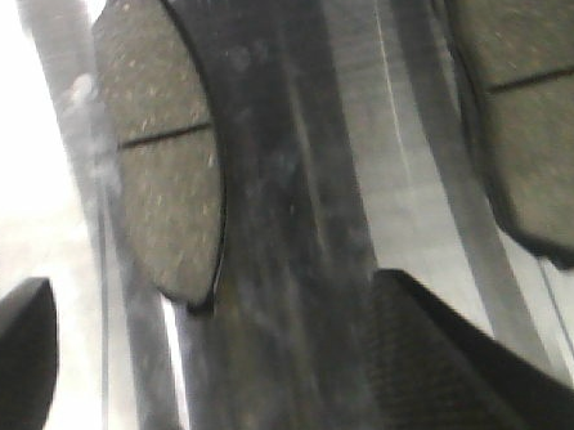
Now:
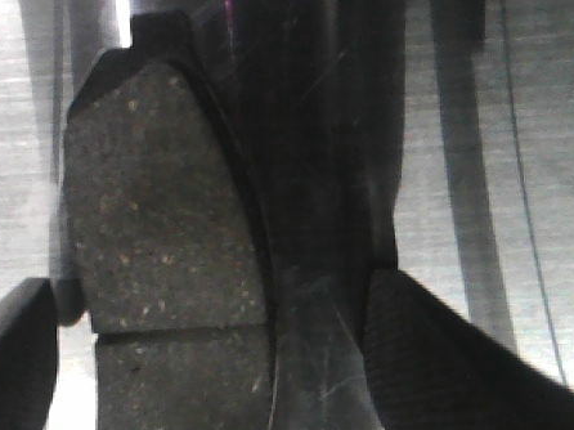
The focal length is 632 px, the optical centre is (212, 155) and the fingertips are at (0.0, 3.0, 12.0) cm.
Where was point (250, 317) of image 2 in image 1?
[202, 118]
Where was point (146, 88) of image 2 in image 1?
out of view
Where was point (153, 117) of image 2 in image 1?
[138, 12]
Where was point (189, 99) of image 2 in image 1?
out of view
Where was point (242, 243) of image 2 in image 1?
[192, 76]
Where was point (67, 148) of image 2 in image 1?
[94, 37]
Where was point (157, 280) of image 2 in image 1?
[148, 105]
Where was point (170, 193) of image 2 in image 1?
[150, 53]
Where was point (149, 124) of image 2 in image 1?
[136, 16]
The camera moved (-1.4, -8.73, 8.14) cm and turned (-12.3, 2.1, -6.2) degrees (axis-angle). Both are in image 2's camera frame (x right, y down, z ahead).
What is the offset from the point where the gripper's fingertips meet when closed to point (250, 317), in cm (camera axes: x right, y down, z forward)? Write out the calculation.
Match in image 1: (202, 118)
Lens distortion: small
Without the rotation = (202, 118) rotated by (12.3, -2.1, 6.2) degrees = (190, -24)
Shift in y = -24 - 317 = -341 px
Pixels from centre = -24 - 155 = -179 px
Depth = (focal length * move down - pixels from centre * move ahead) / shift = (632 * (-8.73) - (-179) * 8.14) / (-341) = (-5517.36 - (-1457.06)) / (-341) = -4060.3 / (-341) = 11.9 cm
Right of the camera = (x - centre x) * depth / focal length = (250 - 212) * 11.9 / 632 = 0.7 cm
Down from the camera = (y - centre y) * depth / focal length = (317 - 155) * 11.9 / 632 = 3.1 cm
From the fingertips = (right, down, depth) - fingertips = (0.7, 3.1, 11.9) - (0.0, 3.0, 12.0) = (0.7, 0.1, -0.1) cm
Between the fingers? yes
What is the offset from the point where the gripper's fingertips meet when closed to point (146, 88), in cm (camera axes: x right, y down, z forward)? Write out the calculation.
Match in image 1: out of view, so can't triangulate
Depth ≈ 11.4 cm
Right of the camera = (x - centre x) * depth / focal length = (146 - 212) * 11.4 / 632 = -1.2 cm
Down from the camera = (y - centre y) * depth / focal length = (88 - 155) * 11.4 / 632 = -1.2 cm
From the fingertips = (right, down, depth) - fingertips = (-1.2, -1.2, 11.4) - (0.0, 3.0, 12.0) = (-1.2, -4.2, -0.6) cm
Between the fingers? no
